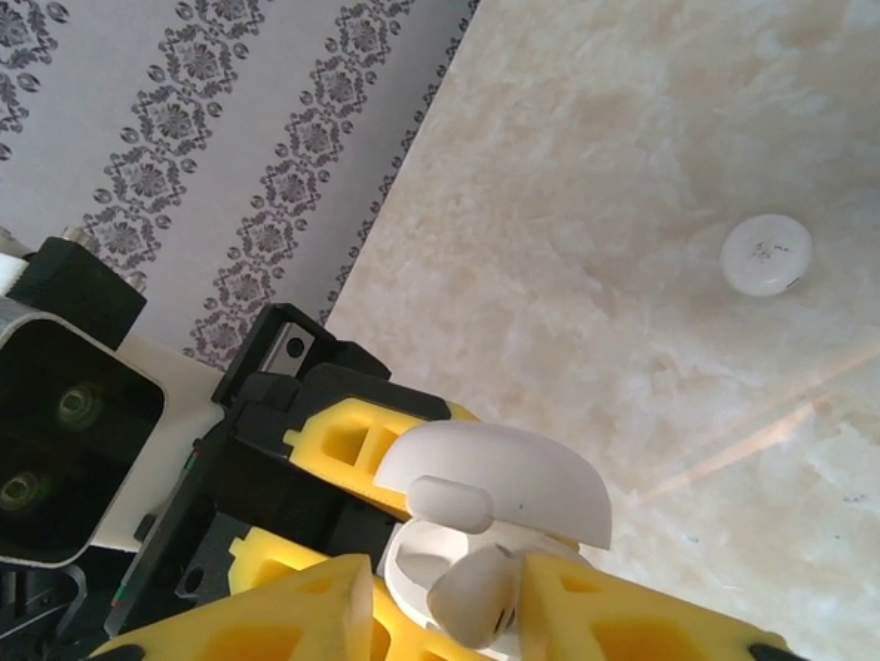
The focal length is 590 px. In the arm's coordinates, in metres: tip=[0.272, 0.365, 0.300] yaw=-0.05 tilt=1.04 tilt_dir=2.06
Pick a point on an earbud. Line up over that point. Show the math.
Earbud: at (474, 593)
Going straight down, the gripper lands at: (448, 583)
Offset right in the image ≈ 0.005 m
Offset up in the image ≈ -0.002 m
Image right, in the arm's axes = (cos(yaw), sin(yaw)) = (cos(-0.05), sin(-0.05)) = (0.999, -0.050)
Image up, in the arm's axes = (-sin(yaw), cos(yaw)) = (0.050, 0.999)
Move = offset right × image right + offset up × image up = 0.005 × (0.999, -0.050) + (-0.002) × (0.050, 0.999) = (0.005, -0.002) m
Goal = tip + move = (0.272, 0.365) + (0.005, -0.002) = (0.277, 0.363) m
Distance to move = √(0.005² + (-0.002)²) = 0.005 m
Lined up to begin with (within 0.02 m)? 0.005 < 0.02, so yes
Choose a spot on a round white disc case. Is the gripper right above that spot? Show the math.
Round white disc case: at (767, 254)
Going straight down, the gripper lands at: (448, 583)
Offset right in the image ≈ 0.018 m
Offset up in the image ≈ 0.181 m
Image right, in the arm's axes = (cos(yaw), sin(yaw)) = (cos(-0.05), sin(-0.05)) = (0.999, -0.050)
Image up, in the arm's axes = (-sin(yaw), cos(yaw)) = (0.050, 0.999)
Move = offset right × image right + offset up × image up = 0.018 × (0.999, -0.050) + 0.181 × (0.050, 0.999) = (0.027, 0.180) m
Goal = tip + move = (0.272, 0.365) + (0.027, 0.180) = (0.299, 0.545) m
Distance to move = √(0.027² + 0.180²) = 0.182 m
Lined up (within 0.02 m)? 0.182 ≥ 0.02, so no
